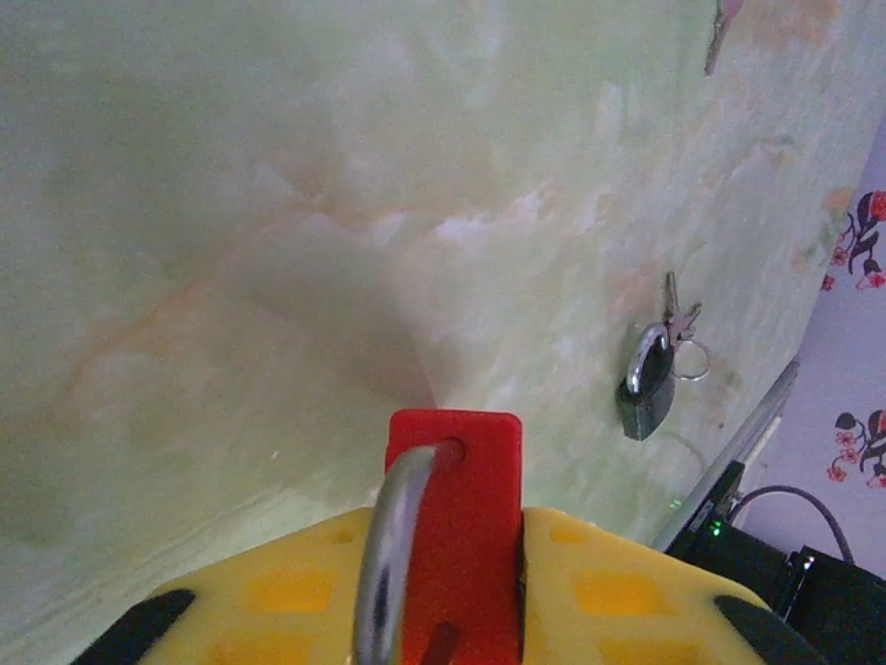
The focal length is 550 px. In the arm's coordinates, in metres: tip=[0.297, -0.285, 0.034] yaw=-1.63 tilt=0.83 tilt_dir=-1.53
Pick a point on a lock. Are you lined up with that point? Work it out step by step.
Lock: pixel (457, 466)
Where the gripper would land, going straight down: (360, 442)
Offset right in the image ≈ -0.004 m
Offset up in the image ≈ 0.014 m, ignoring height (the point only appears below the landing spot because of the viewpoint)
Image right, in the arm's axes = (cos(yaw), sin(yaw)) = (cos(-1.63), sin(-1.63)) = (-0.059, -0.998)
Image up, in the arm's axes = (-sin(yaw), cos(yaw)) = (0.998, -0.059)
Move = offset right × image right + offset up × image up = -0.004 × (-0.059, -0.998) + 0.014 × (0.998, -0.059) = (0.014, 0.003) m
New position = tip + move = (0.297, -0.285) + (0.014, 0.003) = (0.311, -0.282) m
Length of the move = √(0.014² + 0.003²) = 0.014 m
Lined up (within 0.02 m)? 0.014 < 0.02, so yes
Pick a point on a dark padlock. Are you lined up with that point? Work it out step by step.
Dark padlock: pixel (648, 391)
Where the gripper would land, going straight down: (360, 442)
Offset right in the image ≈ 0.130 m
Offset up in the image ≈ -0.040 m, ignoring height (the point only appears above the landing spot because of the viewpoint)
Image right, in the arm's axes = (cos(yaw), sin(yaw)) = (cos(-1.63), sin(-1.63)) = (-0.059, -0.998)
Image up, in the arm's axes = (-sin(yaw), cos(yaw)) = (0.998, -0.059)
Move = offset right × image right + offset up × image up = 0.130 × (-0.059, -0.998) + (-0.040) × (0.998, -0.059) = (-0.048, -0.127) m
New position = tip + move = (0.297, -0.285) + (-0.048, -0.127) = (0.249, -0.412) m
Length of the move = √((-0.048)² + (-0.127)²) = 0.136 m
Lined up (within 0.02 m)? 0.136 ≥ 0.02, so no
